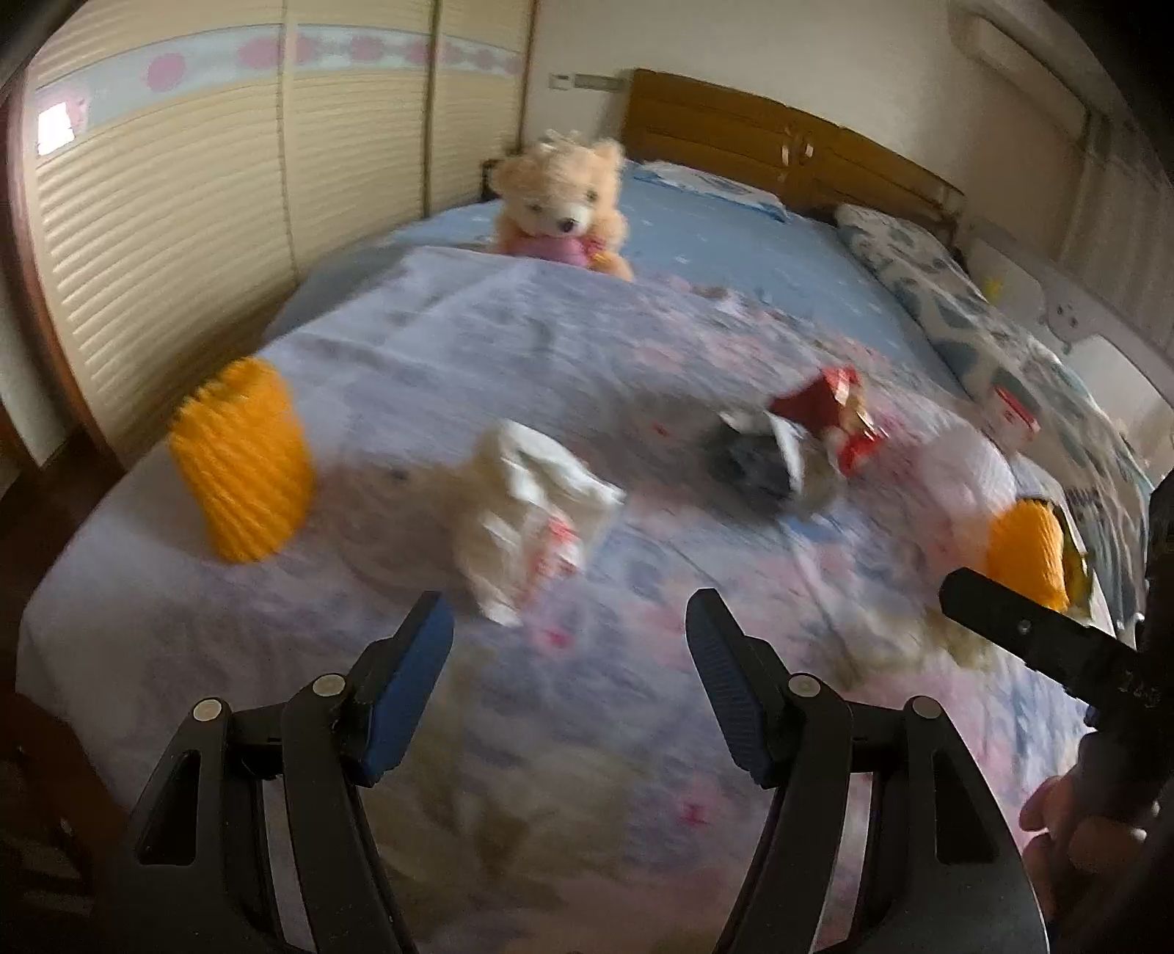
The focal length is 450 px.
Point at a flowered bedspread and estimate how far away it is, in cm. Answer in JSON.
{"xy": [588, 734], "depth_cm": 13.8}
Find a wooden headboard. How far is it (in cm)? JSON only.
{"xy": [793, 146], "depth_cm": 149.4}
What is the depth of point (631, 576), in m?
0.187
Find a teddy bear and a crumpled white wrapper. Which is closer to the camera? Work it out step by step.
Teddy bear: at (566, 205), depth: about 40.5 cm
Crumpled white wrapper: at (529, 505), depth: about 15.4 cm
Compare the depths: 15.4 < 40.5
Closer: crumpled white wrapper
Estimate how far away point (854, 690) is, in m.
0.152
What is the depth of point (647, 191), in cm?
131.7
